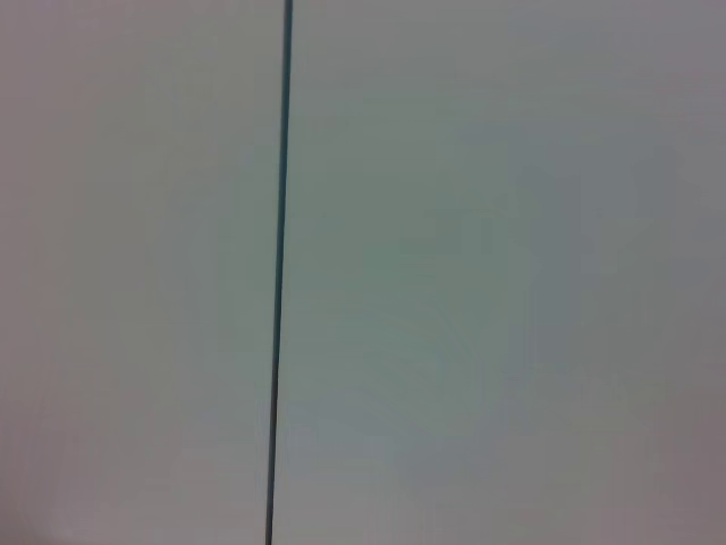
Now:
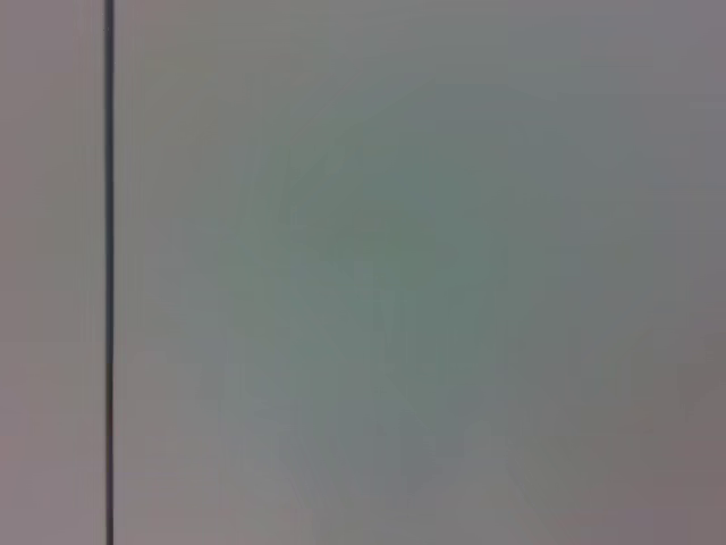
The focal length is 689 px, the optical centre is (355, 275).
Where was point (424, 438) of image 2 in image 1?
[570, 447]
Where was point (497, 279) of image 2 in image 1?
[643, 286]
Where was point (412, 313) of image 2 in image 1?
[557, 320]
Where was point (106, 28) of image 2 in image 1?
[284, 66]
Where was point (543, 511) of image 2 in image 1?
[696, 528]
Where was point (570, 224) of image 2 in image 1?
[718, 230]
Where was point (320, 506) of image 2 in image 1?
[465, 512]
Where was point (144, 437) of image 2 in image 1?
[303, 435]
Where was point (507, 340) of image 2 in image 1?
[655, 347]
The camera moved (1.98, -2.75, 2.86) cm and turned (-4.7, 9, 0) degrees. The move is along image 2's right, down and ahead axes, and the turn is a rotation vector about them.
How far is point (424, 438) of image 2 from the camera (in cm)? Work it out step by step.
Same point in image 1: (570, 447)
Lens distortion: small
Without the rotation = (570, 447) rotated by (4.7, -9, 0) degrees = (453, 383)
Disparity in y = 383 - 438 = -55 px
Pixels from centre = 383 - 275 = 108 px
Depth = (focal length × move down - pixels from centre × move ahead) / disparity = (689 × (-2.75) - 108 × 2.86) / (-55) = (-1894.75 - 308.88) / (-55) = -2203.63 / (-55) = 40.1 cm
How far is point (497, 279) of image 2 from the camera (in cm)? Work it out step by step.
Same point in image 1: (643, 286)
Lens distortion: small
Without the rotation = (643, 286) rotated by (4.7, -9, 0) degrees = (523, 230)
Disparity in y = 230 - 279 = -49 px
Pixels from centre = 230 - 275 = -45 px
Depth = (focal length × move down - pixels from centre × move ahead) / disparity = (689 × (-2.75) - (-45) × 2.86) / (-49) = (-1894.75 - (-128.7)) / (-49) = -1766.05 / (-49) = 36.0 cm
